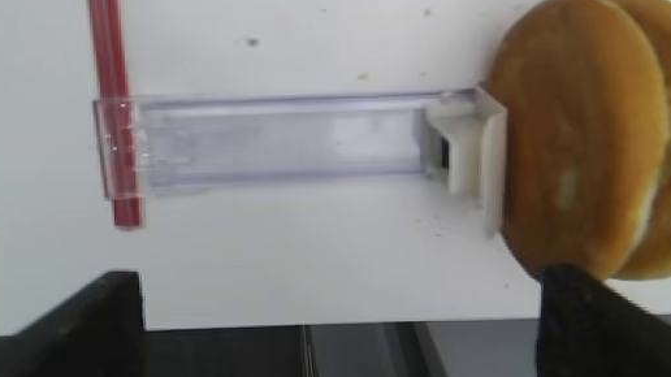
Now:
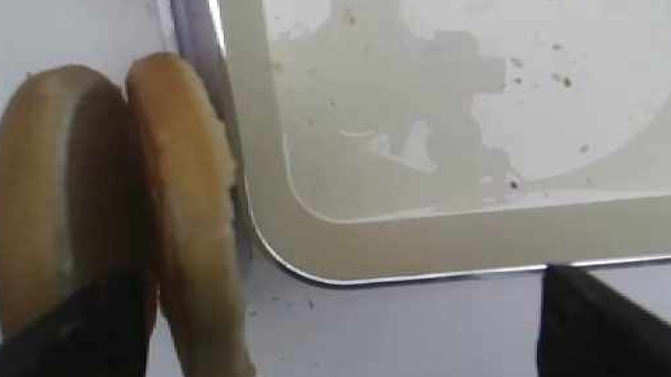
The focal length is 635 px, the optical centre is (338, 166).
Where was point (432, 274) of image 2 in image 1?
out of view
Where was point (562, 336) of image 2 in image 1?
on the gripper
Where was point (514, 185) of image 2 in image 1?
out of view
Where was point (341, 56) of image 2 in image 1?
out of view
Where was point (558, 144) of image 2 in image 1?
out of view
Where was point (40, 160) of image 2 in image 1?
[646, 52]
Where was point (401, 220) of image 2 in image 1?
out of view
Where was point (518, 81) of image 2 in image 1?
out of view
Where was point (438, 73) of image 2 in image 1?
out of view
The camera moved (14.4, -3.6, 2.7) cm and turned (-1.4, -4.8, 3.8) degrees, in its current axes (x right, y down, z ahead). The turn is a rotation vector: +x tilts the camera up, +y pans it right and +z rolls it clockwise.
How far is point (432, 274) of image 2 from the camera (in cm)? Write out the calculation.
In image 1: out of view, so can't triangulate
Estimated depth ≈ 19.0 cm
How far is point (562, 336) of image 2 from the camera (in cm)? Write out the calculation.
In image 1: it moves with the camera, so can't triangulate
Estimated depth ≈ 10.9 cm
